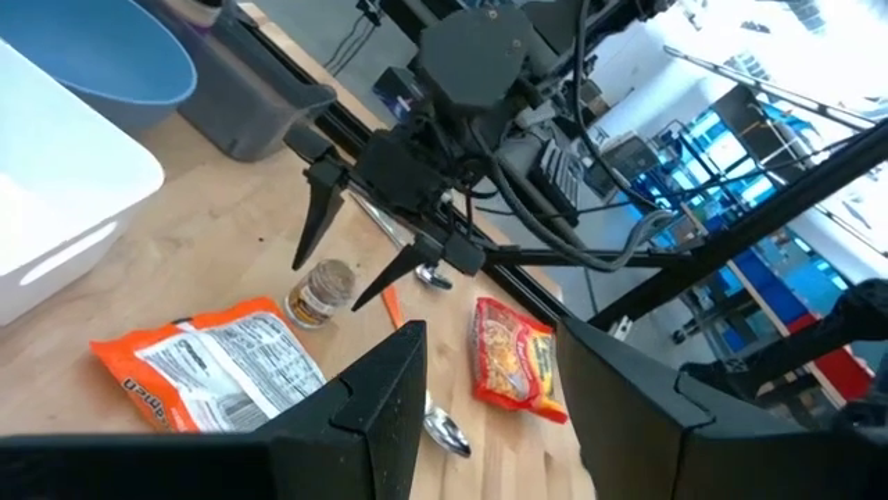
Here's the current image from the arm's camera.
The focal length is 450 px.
Estimate where the orange ramen packet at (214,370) is relative to the camera in 3D, returning x, y, z in centimeters with axes x right, y up, z backward.

(-14.3, -7.1, -27.3)

Determine the vector, in centimeters, from the camera's origin to the small jar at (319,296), with components along x right, y up, z backward.

(-10.0, -3.3, -35.2)

